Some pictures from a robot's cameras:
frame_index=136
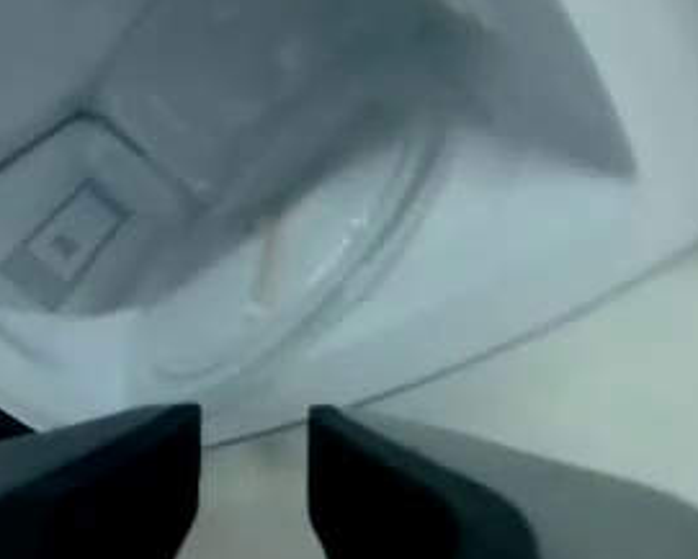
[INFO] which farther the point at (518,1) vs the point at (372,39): The point at (372,39)
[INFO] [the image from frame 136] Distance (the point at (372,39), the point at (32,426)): 373 millimetres
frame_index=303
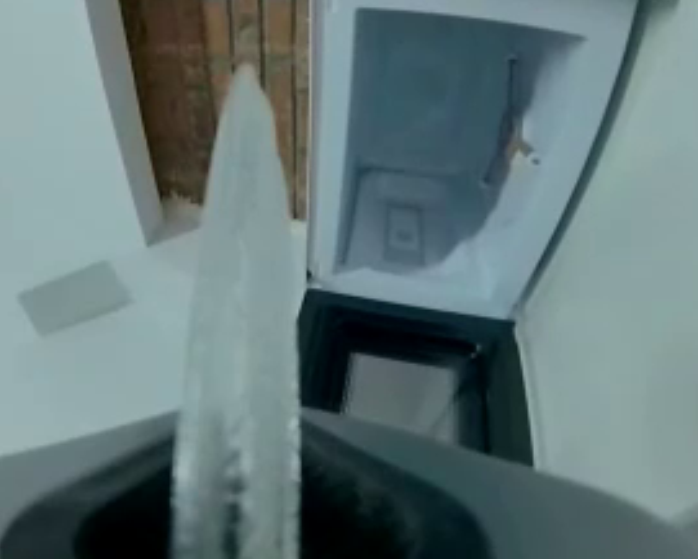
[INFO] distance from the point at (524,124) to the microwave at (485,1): 184 millimetres
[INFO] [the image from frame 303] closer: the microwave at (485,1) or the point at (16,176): The microwave at (485,1)
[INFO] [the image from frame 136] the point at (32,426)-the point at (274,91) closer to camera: The point at (32,426)
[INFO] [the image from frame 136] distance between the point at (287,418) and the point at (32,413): 162 millimetres
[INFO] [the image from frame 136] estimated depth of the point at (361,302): 133 millimetres
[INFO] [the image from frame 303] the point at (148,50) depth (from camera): 592 millimetres
